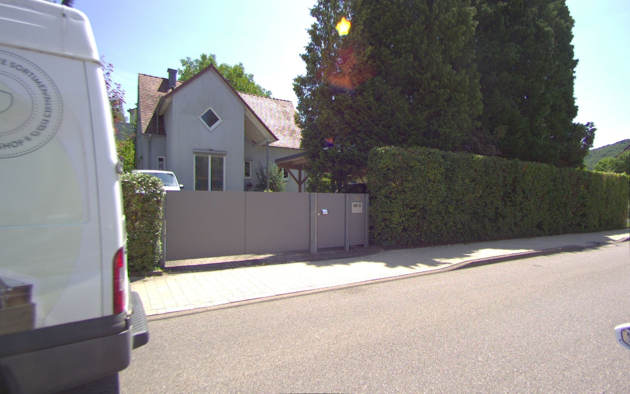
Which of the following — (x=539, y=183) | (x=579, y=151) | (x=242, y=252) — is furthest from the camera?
(x=579, y=151)

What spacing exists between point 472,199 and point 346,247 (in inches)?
194

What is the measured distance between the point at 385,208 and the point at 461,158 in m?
3.08

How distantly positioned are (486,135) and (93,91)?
1308 cm

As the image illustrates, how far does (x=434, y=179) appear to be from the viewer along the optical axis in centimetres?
945

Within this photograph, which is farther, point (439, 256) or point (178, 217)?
point (439, 256)

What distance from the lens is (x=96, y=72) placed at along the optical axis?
6.36 feet

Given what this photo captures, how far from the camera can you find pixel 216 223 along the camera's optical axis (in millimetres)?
6941

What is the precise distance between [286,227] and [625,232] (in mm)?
15118

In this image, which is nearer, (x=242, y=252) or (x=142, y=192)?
(x=142, y=192)

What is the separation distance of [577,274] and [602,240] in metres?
7.96

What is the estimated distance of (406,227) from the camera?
361 inches

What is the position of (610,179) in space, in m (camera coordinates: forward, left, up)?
(16.48, -14.96, 0.97)

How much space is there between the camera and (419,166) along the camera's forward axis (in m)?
9.06

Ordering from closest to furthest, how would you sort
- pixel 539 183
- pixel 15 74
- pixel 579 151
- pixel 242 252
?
pixel 15 74
pixel 242 252
pixel 539 183
pixel 579 151

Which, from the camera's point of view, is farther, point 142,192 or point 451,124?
point 451,124

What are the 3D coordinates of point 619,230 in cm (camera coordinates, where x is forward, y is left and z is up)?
(1499, -1403, -139)

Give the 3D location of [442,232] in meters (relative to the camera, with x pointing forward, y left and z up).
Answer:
(9.94, -3.83, -0.98)

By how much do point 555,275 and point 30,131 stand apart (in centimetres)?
793

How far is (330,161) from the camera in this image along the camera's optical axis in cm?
1088

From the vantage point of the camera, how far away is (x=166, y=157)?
2.12 m

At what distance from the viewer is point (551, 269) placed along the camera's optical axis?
696cm

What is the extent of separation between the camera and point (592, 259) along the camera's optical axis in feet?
27.1
